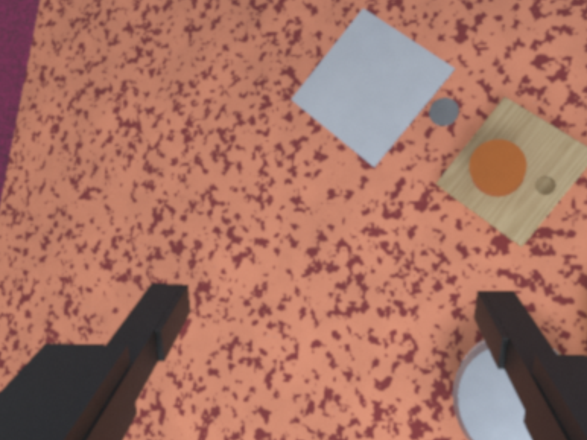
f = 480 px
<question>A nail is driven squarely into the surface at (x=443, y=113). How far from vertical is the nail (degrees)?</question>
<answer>0</answer>
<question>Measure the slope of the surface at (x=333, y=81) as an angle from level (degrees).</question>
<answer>0</answer>
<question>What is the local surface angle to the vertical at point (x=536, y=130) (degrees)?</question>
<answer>90</answer>
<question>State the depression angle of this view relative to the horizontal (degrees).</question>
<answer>65</answer>
